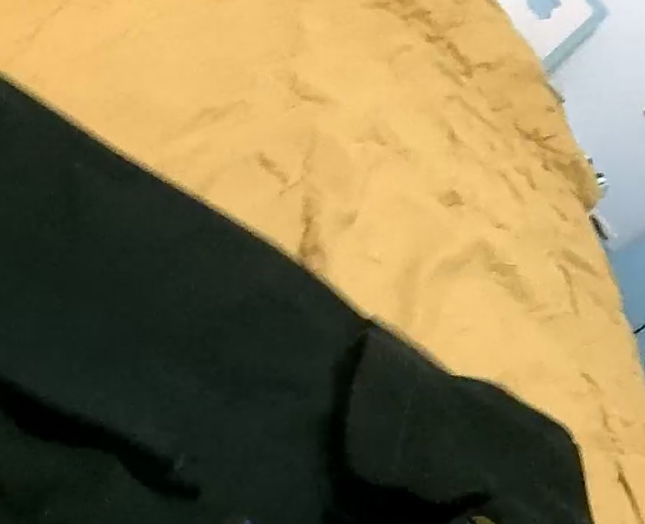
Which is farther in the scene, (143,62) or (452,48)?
(452,48)

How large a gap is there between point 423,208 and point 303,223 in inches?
6.26

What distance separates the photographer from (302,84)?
1.729 ft

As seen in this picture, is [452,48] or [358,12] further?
[452,48]

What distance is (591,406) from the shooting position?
19.52 inches

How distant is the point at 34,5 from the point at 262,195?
0.614 ft

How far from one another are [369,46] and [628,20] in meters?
1.397

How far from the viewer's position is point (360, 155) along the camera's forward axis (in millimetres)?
490

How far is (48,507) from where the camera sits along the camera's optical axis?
13.9 centimetres

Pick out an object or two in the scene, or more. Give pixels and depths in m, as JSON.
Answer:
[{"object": "mustard-yellow bedspread", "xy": [208, 24], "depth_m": 0.476}]

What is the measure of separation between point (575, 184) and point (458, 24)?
1.453 feet

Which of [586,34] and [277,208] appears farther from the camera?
[586,34]

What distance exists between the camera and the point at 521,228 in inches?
27.77

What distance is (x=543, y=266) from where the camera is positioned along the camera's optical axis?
0.694 metres

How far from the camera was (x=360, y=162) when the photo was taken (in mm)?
480

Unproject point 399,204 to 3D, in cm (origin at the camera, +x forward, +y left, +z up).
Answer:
(47.2, -5.8, 4.5)

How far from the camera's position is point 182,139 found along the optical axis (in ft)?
1.101

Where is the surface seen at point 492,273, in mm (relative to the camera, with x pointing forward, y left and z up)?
(499, -139, -7)
